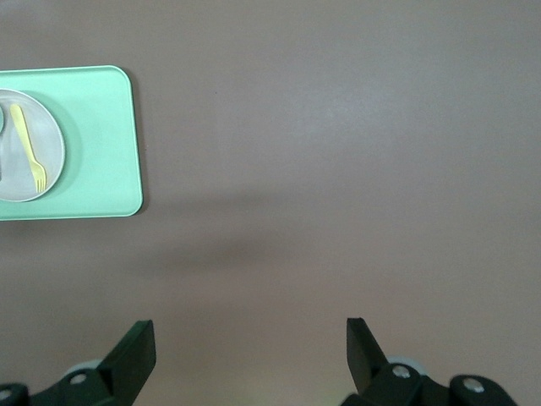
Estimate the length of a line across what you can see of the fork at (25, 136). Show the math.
Actual size ≈ 15.7 cm
Edge pixels: (15, 104), (44, 190)
Size in the image = √((44 − 15)² + (190 − 104)²) = 91 px
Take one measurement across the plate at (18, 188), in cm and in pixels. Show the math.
Actual size ≈ 18.2 cm
Edge pixels: (32, 97), (32, 199)
Size in the image = 199 − 97 = 102 px
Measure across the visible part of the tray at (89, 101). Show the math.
Actual size ≈ 26.9 cm
Edge pixels: (66, 68), (71, 217)
Size in the image = √((71 − 66)² + (217 − 68)²) = 149 px
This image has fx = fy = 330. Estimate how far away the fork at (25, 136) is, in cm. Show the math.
Depth = focal length × actual size / size in the image = 330 × 15.7 / 91 = 56.9 cm
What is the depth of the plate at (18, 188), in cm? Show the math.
Depth = focal length × actual size / size in the image = 330 × 18.2 / 102 = 58.9 cm
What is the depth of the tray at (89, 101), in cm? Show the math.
Depth = focal length × actual size / size in the image = 330 × 26.9 / 149 = 59.6 cm
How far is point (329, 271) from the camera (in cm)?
61.2
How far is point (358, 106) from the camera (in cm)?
56.1
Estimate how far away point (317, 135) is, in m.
0.572
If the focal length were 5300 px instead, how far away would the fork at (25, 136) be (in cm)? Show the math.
Depth = focal length × actual size / size in the image = 5300 × 15.7 / 91 = 914.4 cm
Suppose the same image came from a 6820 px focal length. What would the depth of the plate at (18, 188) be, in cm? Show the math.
Depth = focal length × actual size / size in the image = 6820 × 18.2 / 102 = 1216.9 cm
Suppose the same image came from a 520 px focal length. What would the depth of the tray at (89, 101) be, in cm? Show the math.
Depth = focal length × actual size / size in the image = 520 × 26.9 / 149 = 93.9 cm
